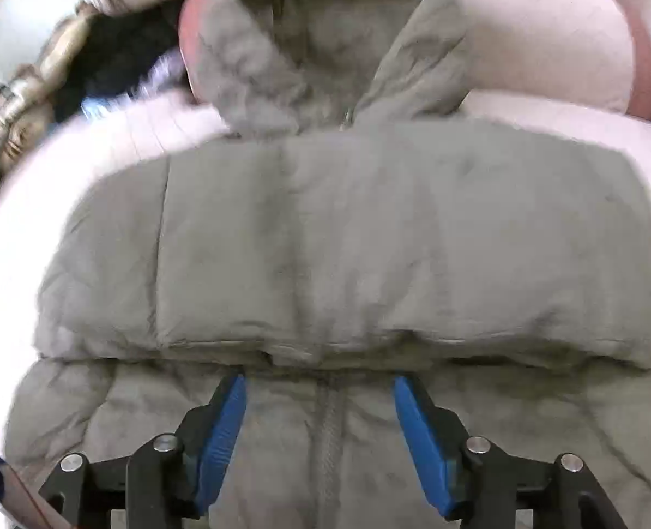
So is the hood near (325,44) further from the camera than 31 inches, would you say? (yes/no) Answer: No.
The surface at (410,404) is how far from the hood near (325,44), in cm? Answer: 37.9 centimeters or so.
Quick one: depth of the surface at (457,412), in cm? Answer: Roughly 13.7 centimeters.
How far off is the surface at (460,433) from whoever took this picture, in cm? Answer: Its depth is about 7.7 centimeters.
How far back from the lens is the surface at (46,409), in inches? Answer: The camera is 6.0 inches from the surface at (46,409).
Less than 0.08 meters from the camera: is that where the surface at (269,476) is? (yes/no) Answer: No.
